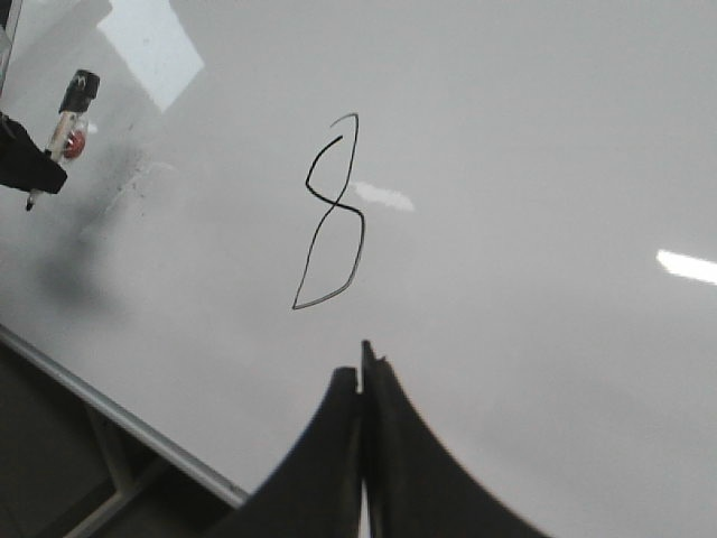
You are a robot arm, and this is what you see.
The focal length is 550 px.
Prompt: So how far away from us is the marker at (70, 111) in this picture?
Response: ~509mm

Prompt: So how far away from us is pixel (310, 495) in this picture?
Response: ~69mm

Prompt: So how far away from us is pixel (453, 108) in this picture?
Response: ~418mm

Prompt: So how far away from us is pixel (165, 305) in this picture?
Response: ~554mm

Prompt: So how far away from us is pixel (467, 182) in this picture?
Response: ~404mm

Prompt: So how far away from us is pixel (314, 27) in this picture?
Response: ~493mm

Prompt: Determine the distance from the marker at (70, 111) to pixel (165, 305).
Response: ~200mm

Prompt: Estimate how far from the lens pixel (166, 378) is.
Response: ~549mm

